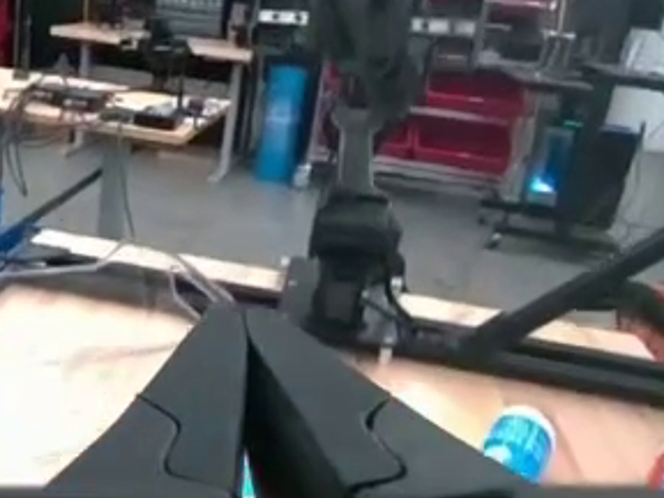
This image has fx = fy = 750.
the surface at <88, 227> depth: 330cm.
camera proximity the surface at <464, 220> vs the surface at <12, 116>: The surface at <12, 116>.
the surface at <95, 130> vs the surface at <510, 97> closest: The surface at <95, 130>.
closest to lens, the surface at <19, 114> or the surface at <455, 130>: The surface at <19, 114>.
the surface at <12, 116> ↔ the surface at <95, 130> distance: 25cm.
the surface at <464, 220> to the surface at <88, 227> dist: 228cm.
